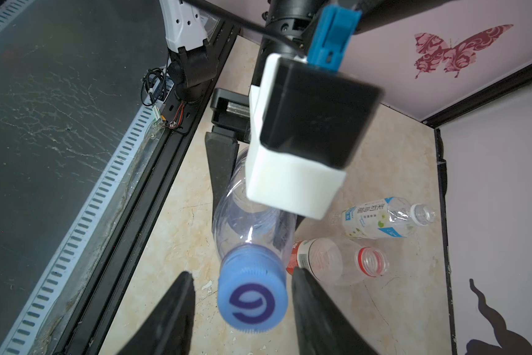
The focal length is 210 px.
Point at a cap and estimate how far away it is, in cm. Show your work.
Location: (251, 280)
Opposite edges: (218, 285), (286, 290)
Span in pixels = √((286 - 218)² + (290 - 285)²) = 68 px
True span ≈ 2.6 cm
Depth = focal length · true span / span in pixels = 210 · 2.6 / 68 = 8.0 cm
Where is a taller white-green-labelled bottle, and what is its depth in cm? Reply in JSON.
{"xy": [389, 217], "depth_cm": 32.9}
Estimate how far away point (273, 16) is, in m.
0.153
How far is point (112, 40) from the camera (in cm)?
51.2
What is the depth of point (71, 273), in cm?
35.1
